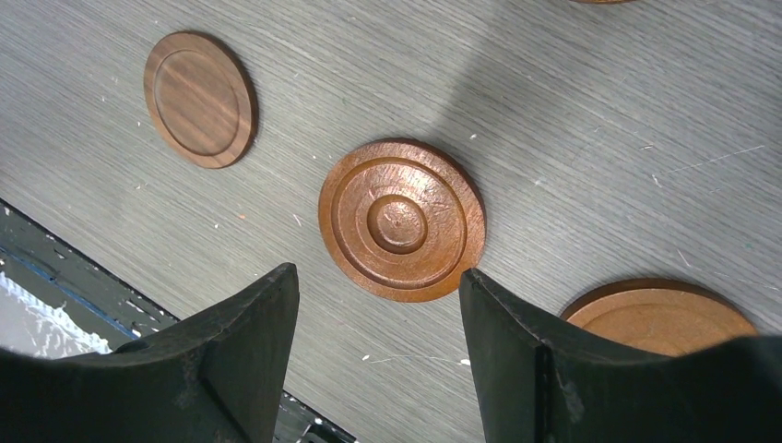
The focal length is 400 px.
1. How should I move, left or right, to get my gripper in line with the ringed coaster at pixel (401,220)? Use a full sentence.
To reach the ringed coaster at pixel (401,220), the hand has to go right.
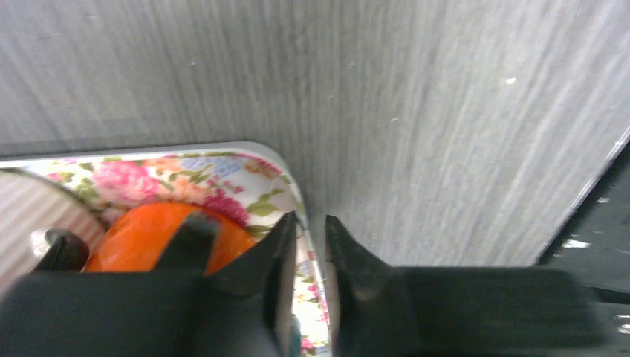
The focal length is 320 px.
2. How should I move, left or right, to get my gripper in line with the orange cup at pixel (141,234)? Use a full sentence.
To reach the orange cup at pixel (141,234), the hand has to go left.
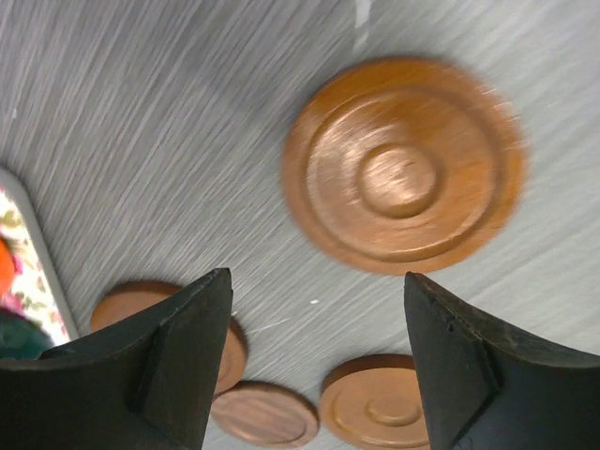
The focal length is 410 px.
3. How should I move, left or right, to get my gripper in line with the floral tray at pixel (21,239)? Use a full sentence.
To reach the floral tray at pixel (21,239), the hand has to go left.
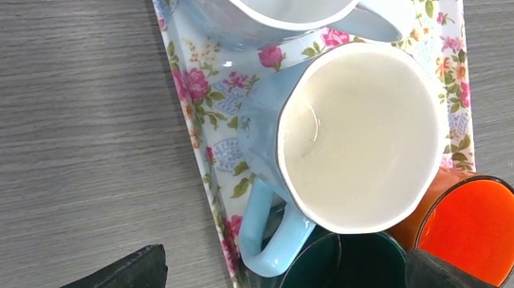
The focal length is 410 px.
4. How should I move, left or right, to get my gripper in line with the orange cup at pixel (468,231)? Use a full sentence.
To reach the orange cup at pixel (468,231), the hand has to go right.
